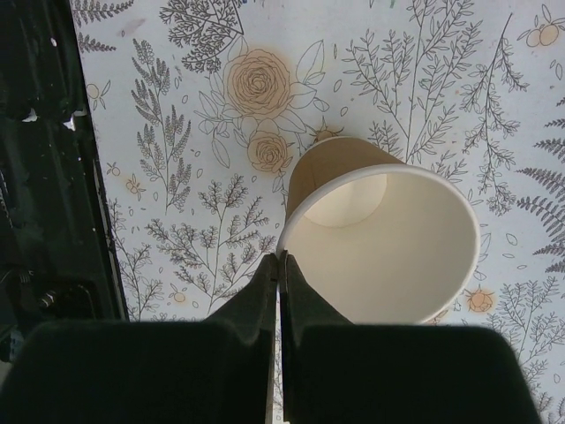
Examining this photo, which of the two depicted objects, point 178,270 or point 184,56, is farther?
point 178,270

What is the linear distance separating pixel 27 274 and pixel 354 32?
298 millimetres

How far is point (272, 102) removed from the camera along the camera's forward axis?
21.2cm

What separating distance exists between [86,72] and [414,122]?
0.666 ft

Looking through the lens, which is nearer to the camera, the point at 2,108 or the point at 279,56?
the point at 279,56

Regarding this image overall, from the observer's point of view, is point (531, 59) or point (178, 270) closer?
point (531, 59)

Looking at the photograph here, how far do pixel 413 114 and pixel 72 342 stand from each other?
217mm

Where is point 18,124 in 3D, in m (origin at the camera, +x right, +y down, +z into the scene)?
(-0.175, -0.061, 0.227)

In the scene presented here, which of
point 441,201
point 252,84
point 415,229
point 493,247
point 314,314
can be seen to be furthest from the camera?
point 493,247

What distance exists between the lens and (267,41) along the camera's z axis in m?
0.198

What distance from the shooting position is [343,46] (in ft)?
0.648

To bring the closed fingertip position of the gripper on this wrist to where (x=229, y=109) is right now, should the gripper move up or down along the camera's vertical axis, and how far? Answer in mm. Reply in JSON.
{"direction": "up", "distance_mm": 85}

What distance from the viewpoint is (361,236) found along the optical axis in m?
0.218

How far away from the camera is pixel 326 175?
140 millimetres

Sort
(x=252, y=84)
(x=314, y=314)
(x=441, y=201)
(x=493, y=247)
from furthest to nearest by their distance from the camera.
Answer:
(x=493, y=247)
(x=252, y=84)
(x=441, y=201)
(x=314, y=314)

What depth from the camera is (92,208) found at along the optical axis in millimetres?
250

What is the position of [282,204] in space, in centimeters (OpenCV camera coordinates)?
(-0.1, -0.8, 23.9)

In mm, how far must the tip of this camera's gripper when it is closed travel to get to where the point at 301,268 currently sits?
32

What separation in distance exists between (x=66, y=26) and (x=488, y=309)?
348 millimetres

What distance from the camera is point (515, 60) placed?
0.644ft

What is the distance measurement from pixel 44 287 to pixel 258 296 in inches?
10.40

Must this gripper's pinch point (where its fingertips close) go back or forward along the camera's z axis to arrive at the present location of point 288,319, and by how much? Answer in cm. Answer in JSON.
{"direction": "back", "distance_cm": 6.8}

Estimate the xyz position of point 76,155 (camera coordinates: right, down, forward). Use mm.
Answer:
(-140, -41, 234)

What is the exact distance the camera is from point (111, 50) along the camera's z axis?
0.204m

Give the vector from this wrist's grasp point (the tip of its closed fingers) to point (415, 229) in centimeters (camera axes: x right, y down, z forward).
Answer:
(7.2, -1.2, 3.5)

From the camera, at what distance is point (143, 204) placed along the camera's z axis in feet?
0.802

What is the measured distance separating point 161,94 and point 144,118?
2.0cm
